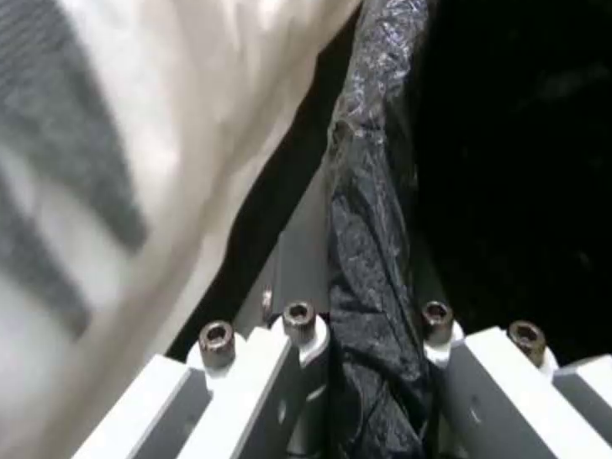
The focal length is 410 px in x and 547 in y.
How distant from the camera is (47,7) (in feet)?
0.812

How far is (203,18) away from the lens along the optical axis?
0.353 meters

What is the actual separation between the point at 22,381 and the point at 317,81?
460 millimetres

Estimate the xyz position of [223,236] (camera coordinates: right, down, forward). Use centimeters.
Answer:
(-7.2, 0.4, 36.1)

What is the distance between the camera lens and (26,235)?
221 mm

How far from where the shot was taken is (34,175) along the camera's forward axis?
228 millimetres

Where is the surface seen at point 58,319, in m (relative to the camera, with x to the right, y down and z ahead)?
(-0.135, 0.037, 0.225)

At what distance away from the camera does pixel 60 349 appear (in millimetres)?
224

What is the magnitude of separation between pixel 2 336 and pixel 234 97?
9.42 inches

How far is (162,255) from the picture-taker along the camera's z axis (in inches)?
11.05

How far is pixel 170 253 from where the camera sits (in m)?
0.287

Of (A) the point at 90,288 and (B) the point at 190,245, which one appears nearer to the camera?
(A) the point at 90,288

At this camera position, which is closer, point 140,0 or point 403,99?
point 403,99

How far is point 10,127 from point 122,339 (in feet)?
0.361

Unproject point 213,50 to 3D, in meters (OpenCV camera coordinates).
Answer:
(-0.082, -0.118, 0.360)

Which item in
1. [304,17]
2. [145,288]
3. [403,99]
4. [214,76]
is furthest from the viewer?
[304,17]

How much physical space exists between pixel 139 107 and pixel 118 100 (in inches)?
0.57

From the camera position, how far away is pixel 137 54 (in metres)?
0.285

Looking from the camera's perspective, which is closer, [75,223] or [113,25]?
[75,223]

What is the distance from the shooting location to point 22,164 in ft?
0.738

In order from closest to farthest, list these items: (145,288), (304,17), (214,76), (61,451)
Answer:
(61,451)
(145,288)
(214,76)
(304,17)

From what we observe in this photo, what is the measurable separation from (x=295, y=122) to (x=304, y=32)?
0.089m

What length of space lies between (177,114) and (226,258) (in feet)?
0.467
